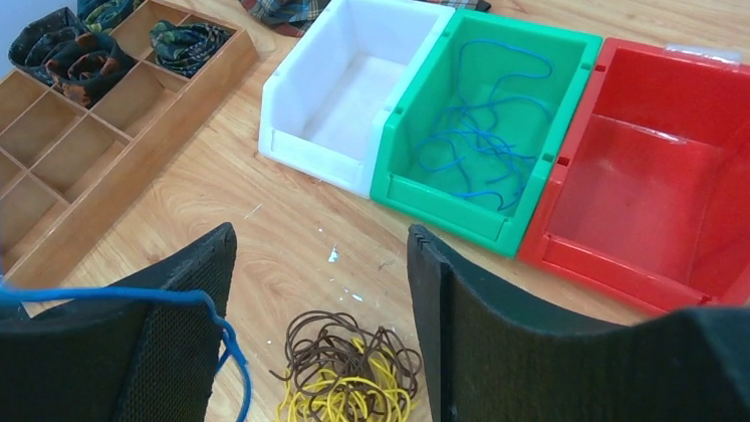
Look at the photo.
Q: Looking down from my wrist, is the wooden divider tray at (x=67, y=157) off to my left?
Options: Yes | No
A: Yes
Q: What's the range from the camera to the wooden divider tray at (x=67, y=157)?
Options: 0.46 m | 0.24 m | 0.89 m
A: 0.46 m
